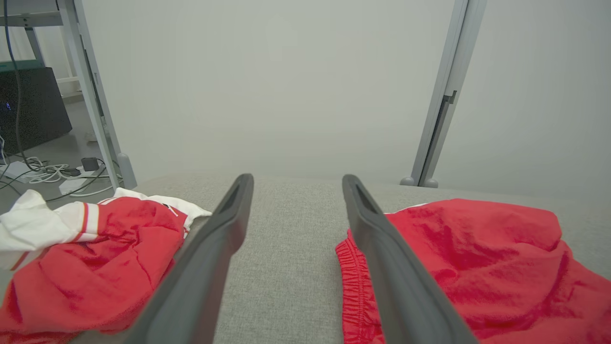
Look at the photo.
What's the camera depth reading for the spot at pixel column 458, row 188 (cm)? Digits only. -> 71.4
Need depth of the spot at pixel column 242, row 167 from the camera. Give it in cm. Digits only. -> 76.8
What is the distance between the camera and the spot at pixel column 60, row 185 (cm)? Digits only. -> 99.6
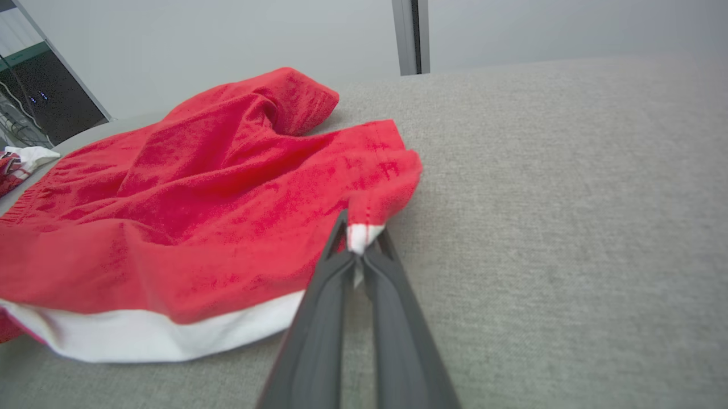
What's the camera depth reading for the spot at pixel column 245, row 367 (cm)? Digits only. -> 11.8
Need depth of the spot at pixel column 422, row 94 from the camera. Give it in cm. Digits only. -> 26.4
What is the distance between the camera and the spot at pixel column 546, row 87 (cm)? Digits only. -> 23.4
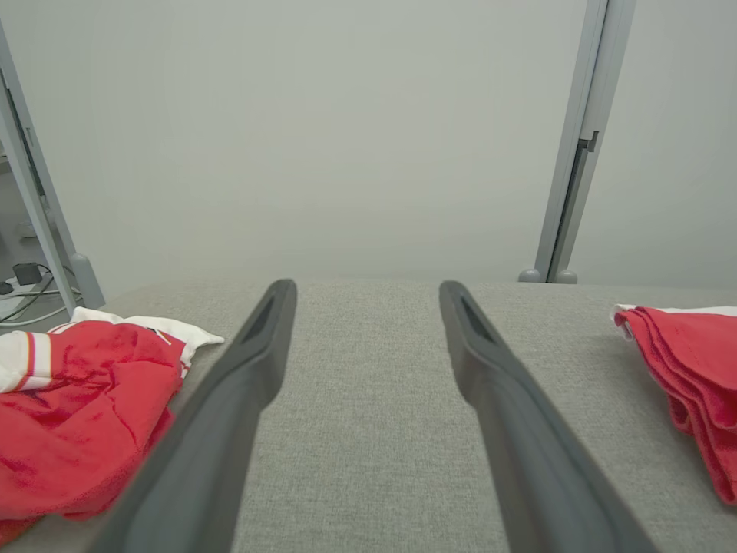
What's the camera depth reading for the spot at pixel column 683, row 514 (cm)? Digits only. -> 19.7
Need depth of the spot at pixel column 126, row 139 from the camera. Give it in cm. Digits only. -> 69.6
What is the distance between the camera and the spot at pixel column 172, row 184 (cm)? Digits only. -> 73.0
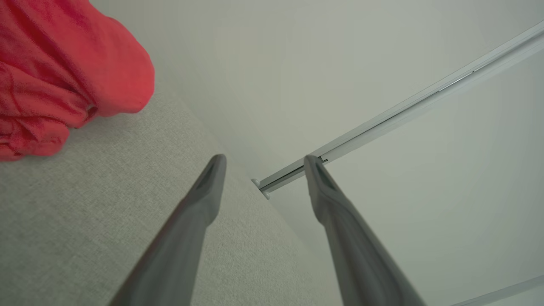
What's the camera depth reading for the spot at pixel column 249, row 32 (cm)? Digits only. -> 59.8
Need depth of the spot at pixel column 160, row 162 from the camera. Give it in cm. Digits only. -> 26.1
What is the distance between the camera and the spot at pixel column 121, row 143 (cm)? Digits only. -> 22.9
